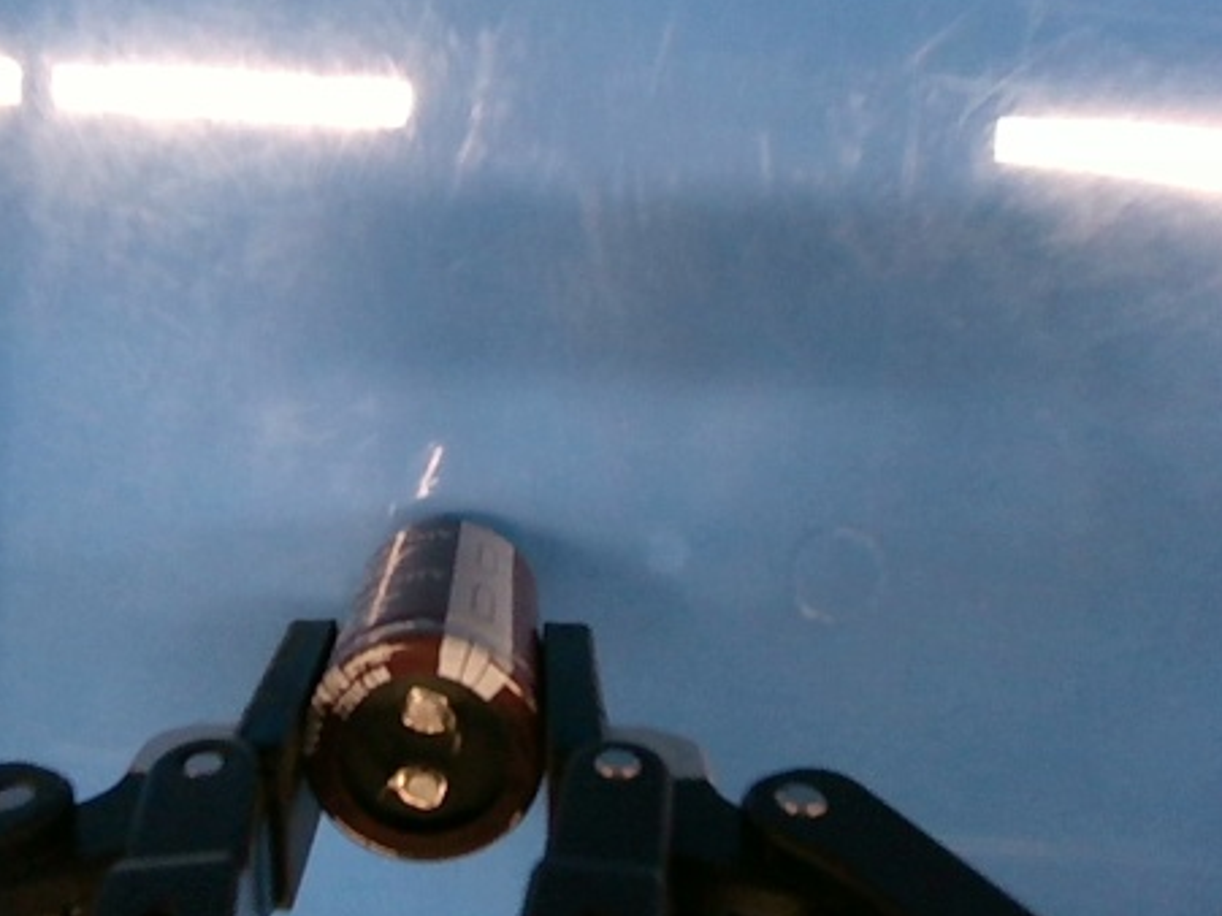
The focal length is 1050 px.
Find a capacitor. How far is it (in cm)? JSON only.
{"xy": [424, 735], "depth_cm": 13.1}
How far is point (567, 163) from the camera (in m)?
0.169
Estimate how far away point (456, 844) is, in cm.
13.3
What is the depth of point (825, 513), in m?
0.177
